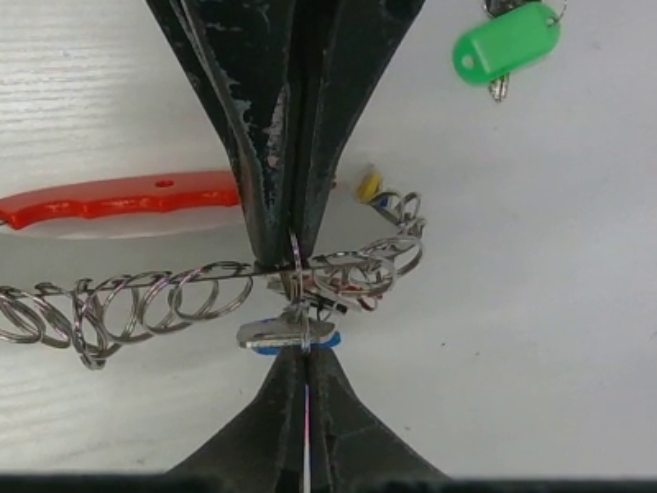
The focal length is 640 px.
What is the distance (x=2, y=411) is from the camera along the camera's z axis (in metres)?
0.22

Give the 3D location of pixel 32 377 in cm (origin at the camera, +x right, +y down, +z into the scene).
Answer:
(-10.6, 4.7, 22.4)

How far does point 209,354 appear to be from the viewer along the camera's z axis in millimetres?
241

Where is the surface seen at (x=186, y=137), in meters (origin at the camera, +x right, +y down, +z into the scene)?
(-0.053, -0.040, 0.239)

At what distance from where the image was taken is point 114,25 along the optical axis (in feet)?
0.76

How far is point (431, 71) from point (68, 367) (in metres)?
0.18

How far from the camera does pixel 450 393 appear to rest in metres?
0.27

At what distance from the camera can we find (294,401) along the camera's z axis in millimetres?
106

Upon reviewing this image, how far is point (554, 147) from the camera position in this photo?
0.28 m

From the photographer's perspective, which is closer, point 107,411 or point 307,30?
point 307,30

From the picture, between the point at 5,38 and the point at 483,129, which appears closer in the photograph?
the point at 5,38

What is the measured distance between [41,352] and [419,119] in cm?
17.0

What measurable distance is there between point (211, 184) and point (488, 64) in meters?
0.12

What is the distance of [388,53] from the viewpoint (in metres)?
0.11

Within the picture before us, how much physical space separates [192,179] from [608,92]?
0.18m

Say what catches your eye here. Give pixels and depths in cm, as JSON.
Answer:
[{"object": "green oblong plastic tag", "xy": [508, 48], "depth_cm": 26.5}]

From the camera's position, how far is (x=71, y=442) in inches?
8.95

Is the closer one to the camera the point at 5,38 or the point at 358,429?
the point at 358,429
